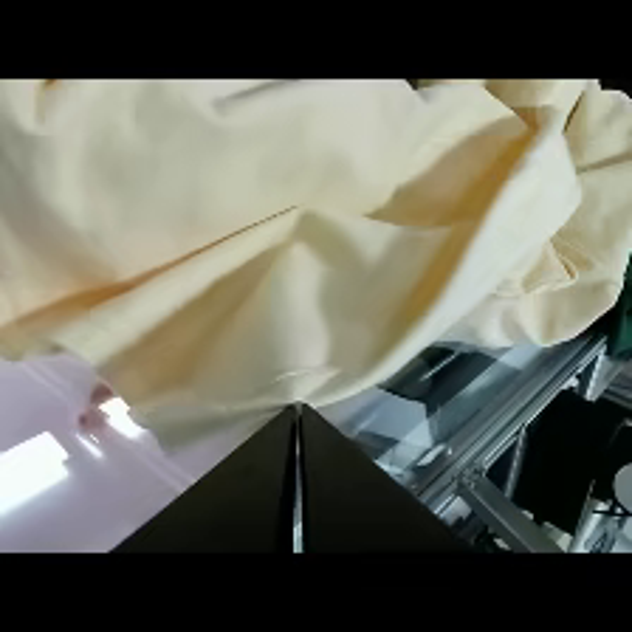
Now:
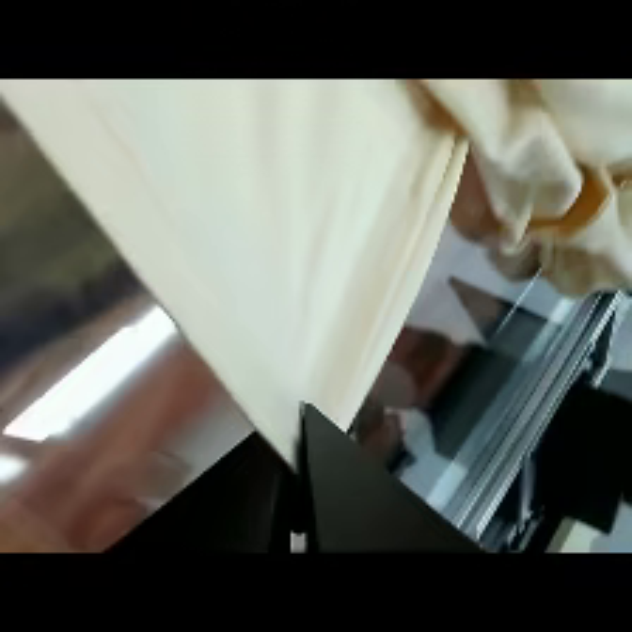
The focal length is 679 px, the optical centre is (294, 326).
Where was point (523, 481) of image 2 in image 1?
[516, 454]
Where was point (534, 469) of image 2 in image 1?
[526, 445]
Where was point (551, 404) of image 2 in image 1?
[548, 393]
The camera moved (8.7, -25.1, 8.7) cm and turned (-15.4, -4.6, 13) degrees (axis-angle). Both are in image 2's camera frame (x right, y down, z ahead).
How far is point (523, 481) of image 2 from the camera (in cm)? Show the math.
Same point in image 1: (516, 454)
Lens distortion: small
With the camera's turn undone = (516, 454) rotated by (15.4, 4.6, -13) degrees = (580, 212)
Disparity in y = 212 − 481 = -269 px
Pixels from centre = 212 − 326 = -114 px
Depth = (focal length × move down − pixels from centre × move ahead) ÷ disparity = (679 × (-25.1) − (-114) × 8.7) ÷ (-269) = (-17042.9 − (-991.8)) ÷ (-269) = -16051.1 ÷ (-269) = 59.7 cm
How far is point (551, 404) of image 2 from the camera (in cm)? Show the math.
Same point in image 1: (548, 393)
Lens distortion: small
With the camera's turn undone = (548, 393) rotated by (15.4, 4.6, -13) degrees = (606, 140)
Disparity in y = 140 − 404 = -264 px
Pixels from centre = 140 − 326 = -186 px
Depth = (focal length × move down − pixels from centre × move ahead) ÷ disparity = (679 × (-25.1) − (-186) × 8.7) ÷ (-264) = (-17042.9 − (-1618.2)) ÷ (-264) = -15424.7 ÷ (-264) = 58.4 cm
